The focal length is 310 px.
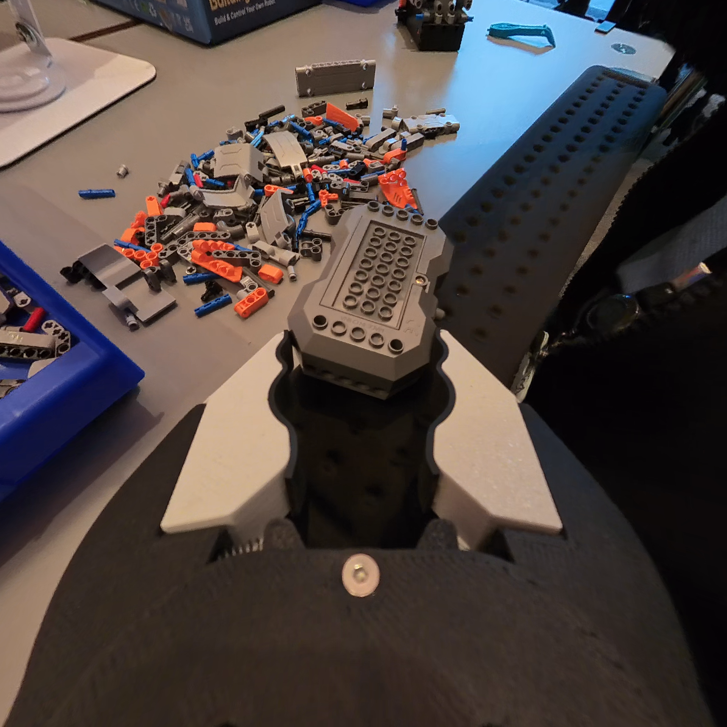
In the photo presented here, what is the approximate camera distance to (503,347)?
17.7 cm

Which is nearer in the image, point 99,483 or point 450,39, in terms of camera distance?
point 99,483

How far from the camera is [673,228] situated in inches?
6.81

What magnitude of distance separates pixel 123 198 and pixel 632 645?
13.91 inches

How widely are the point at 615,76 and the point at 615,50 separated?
168 millimetres

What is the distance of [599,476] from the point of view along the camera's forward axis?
0.153 metres

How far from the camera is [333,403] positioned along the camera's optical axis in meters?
0.156

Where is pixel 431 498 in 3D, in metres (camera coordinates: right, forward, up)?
(0.016, 0.073, -0.033)

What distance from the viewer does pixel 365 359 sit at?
0.405ft

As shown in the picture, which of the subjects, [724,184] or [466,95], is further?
[466,95]

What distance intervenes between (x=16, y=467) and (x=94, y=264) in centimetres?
13.1

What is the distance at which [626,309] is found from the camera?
0.157 m

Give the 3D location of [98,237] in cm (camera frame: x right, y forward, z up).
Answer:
(-19.6, 22.5, 9.3)

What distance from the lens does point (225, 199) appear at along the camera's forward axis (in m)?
0.243

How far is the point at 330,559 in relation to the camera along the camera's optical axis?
2.01 inches

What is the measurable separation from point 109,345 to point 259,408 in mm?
86

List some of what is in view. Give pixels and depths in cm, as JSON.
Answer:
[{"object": "large grey studded block", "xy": [373, 291], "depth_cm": 13.9}, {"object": "grey plate", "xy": [334, 77], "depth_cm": 33.0}, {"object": "black assembly", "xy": [432, 23], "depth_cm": 38.8}, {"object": "white mat", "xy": [70, 94], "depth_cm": 30.5}, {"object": "blue box", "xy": [204, 16], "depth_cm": 35.7}]

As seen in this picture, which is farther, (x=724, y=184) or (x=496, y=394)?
(x=724, y=184)
